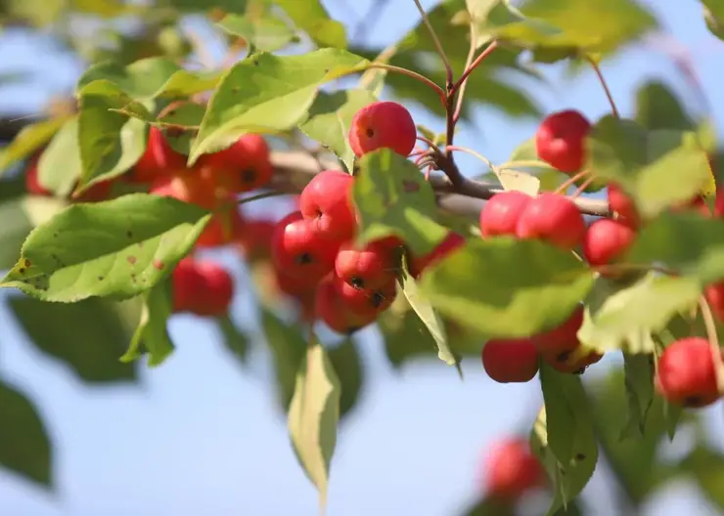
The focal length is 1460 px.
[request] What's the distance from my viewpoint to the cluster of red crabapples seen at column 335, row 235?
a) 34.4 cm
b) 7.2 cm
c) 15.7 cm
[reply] a
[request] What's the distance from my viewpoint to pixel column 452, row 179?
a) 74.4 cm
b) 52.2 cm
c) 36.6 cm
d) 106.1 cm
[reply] c
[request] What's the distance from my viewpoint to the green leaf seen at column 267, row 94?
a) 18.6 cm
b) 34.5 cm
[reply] b
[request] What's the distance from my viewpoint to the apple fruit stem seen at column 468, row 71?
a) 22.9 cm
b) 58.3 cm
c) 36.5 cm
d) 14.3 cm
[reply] c
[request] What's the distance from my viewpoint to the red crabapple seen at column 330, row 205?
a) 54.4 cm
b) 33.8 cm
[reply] b
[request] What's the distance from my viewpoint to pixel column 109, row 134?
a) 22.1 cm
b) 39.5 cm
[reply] b
